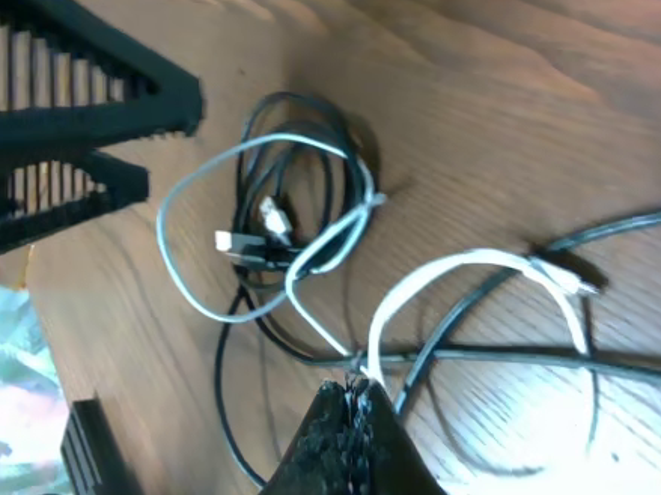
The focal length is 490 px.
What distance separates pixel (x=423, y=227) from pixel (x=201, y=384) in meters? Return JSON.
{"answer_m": 0.212}

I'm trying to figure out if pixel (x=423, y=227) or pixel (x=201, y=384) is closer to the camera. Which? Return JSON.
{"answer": "pixel (x=423, y=227)"}

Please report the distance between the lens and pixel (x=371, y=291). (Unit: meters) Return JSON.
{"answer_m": 0.234}

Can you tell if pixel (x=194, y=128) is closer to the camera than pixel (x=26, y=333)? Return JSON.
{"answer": true}

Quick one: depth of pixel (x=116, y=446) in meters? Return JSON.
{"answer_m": 0.440}

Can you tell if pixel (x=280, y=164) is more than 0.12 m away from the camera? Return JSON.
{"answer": true}

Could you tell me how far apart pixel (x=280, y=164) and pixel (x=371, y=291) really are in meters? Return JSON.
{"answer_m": 0.102}

